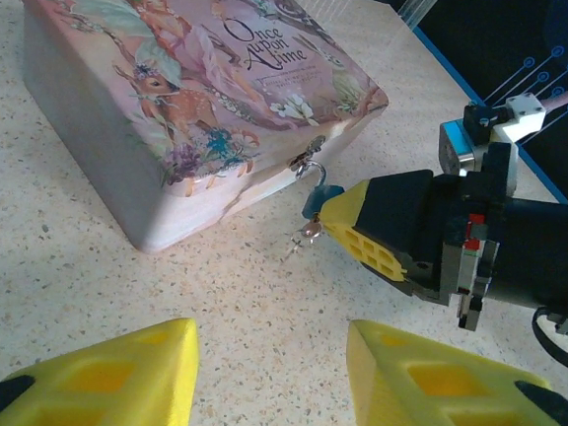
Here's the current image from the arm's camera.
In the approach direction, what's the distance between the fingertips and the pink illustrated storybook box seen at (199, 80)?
0.181 metres.
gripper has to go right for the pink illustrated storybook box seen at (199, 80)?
No.
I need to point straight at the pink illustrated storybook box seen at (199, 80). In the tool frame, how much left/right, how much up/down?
Left by 0.047 metres, up by 0.029 metres.
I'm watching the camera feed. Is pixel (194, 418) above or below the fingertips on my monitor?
Below.
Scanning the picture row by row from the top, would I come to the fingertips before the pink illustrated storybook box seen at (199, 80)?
No.
